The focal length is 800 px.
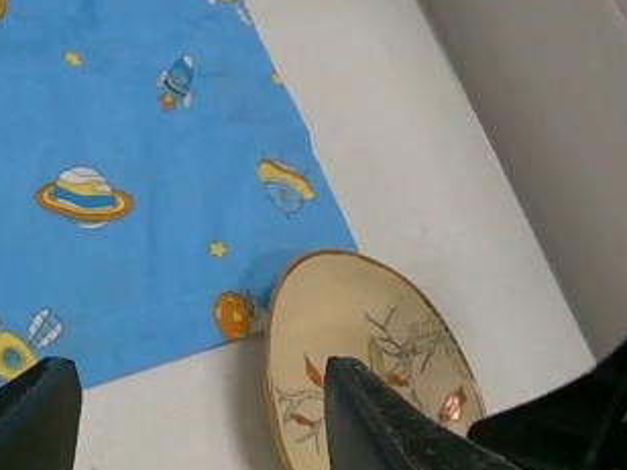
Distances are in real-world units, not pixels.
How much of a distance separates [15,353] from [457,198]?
0.463 metres

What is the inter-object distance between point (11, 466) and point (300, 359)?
14.76 inches

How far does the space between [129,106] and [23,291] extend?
154 mm

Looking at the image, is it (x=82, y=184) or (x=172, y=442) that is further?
(x=82, y=184)

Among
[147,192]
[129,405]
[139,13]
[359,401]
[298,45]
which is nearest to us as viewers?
[359,401]

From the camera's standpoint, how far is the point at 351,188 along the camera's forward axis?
613 mm

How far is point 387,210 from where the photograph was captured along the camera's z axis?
0.636 metres

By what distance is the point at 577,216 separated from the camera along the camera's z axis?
0.823 m

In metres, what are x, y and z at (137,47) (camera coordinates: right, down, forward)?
(-0.113, -0.120, 0.509)

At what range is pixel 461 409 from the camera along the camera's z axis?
0.551 m

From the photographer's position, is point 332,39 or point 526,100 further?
point 526,100

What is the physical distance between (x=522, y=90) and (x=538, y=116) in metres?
0.033

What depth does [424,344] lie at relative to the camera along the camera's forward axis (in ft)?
1.830

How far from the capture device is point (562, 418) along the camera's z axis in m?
0.436

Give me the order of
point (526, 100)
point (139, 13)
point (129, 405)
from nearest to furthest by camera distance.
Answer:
point (129, 405) < point (139, 13) < point (526, 100)

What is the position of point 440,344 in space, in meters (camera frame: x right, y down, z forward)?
(0.088, 0.077, 0.564)

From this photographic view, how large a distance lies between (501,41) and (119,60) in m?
0.496

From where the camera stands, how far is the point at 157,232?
451 millimetres

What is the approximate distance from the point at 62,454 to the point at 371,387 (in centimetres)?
5.4

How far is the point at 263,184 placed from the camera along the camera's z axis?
21.26 inches

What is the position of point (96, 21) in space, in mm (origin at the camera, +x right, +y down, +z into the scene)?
(-136, -133, 494)

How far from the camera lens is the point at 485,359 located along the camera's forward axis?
2.100 feet
